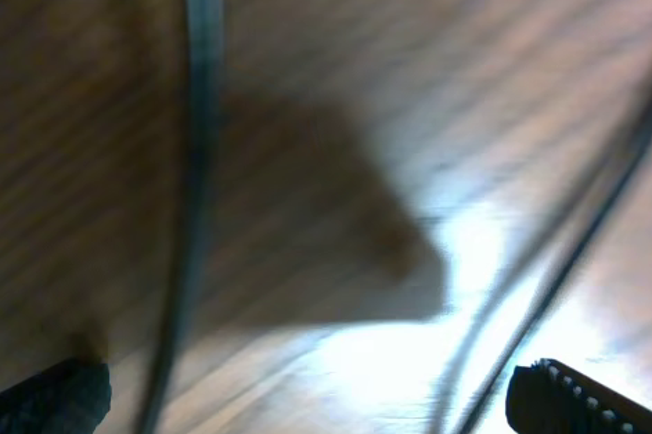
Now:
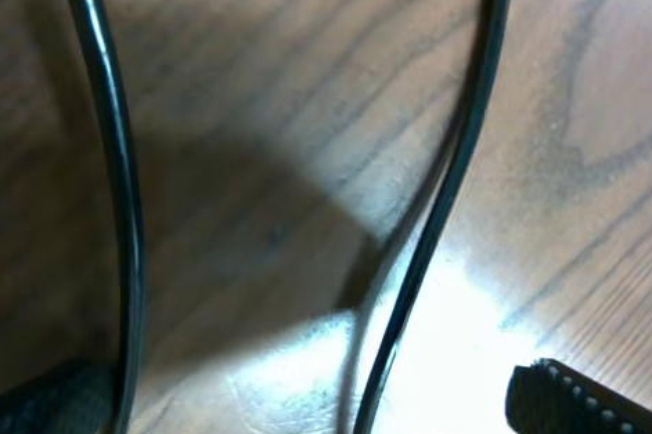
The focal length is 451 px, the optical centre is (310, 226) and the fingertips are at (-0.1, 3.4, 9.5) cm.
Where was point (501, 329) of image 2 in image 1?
[603, 358]
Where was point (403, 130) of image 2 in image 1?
[562, 139]
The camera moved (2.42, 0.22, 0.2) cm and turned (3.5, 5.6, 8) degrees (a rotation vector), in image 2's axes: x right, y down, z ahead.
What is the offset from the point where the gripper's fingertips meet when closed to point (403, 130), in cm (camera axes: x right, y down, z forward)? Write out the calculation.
In image 1: (562, 139)
Lens distortion: small
Without the rotation = (562, 139) rotated by (-3.5, -5.6, -8) degrees = (493, 141)
Parallax in x = 493 − 403 = 90 px
Pixels from centre = 493 − 310 = 183 px
Depth = (focal length × move right − pixels from centre × move ahead) ÷ parallax = (451 × 2.42 − 183 × 0.2) ÷ 90 = (1091.42 − 36.6) ÷ 90 = 1054.82 ÷ 90 = 11.7 cm
Right of the camera = (x − centre x) × depth ÷ focal length = (403 − 310) × 11.7 ÷ 451 = 2.4 cm
Down from the camera = (y − centre y) × depth ÷ focal length = (130 − 226) × 11.7 ÷ 451 = -2.5 cm
Offset = (right, down, depth) − fingertips = (2.4, -2.5, 11.7) − (-0.1, 3.4, 9.5) = (2.5, -5.9, 2.2) cm
Between the fingers? no
